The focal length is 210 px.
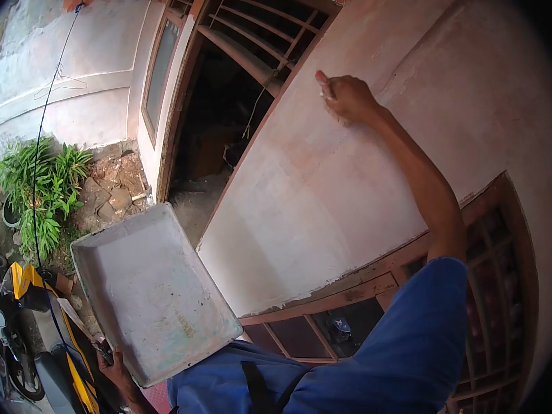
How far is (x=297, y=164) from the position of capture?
590 millimetres

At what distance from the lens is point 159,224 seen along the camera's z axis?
477 mm

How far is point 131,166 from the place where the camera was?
6.698ft

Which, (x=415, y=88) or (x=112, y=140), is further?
(x=112, y=140)

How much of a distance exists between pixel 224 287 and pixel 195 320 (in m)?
0.84

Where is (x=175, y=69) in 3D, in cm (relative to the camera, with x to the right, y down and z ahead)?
(-58.2, -82.2, 96.3)

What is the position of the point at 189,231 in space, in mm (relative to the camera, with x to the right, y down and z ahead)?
(-977, 283, 2263)

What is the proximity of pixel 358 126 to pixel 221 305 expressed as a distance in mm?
504

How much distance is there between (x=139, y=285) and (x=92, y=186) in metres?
2.12

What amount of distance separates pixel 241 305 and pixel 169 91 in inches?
54.92

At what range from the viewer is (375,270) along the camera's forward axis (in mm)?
492

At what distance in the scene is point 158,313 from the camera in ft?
1.19

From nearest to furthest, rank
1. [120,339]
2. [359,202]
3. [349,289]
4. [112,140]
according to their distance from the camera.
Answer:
[120,339], [359,202], [349,289], [112,140]

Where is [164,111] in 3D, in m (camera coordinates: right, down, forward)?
(-0.750, -0.657, 1.194)

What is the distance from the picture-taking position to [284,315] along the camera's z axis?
0.84m

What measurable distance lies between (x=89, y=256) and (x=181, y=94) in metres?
1.09

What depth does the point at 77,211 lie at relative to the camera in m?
1.44

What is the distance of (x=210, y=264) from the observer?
1.23m

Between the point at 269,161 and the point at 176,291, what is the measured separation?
460 millimetres

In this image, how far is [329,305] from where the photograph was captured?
2.100ft

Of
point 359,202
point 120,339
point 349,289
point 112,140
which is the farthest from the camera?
point 112,140

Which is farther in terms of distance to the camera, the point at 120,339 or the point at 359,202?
the point at 359,202
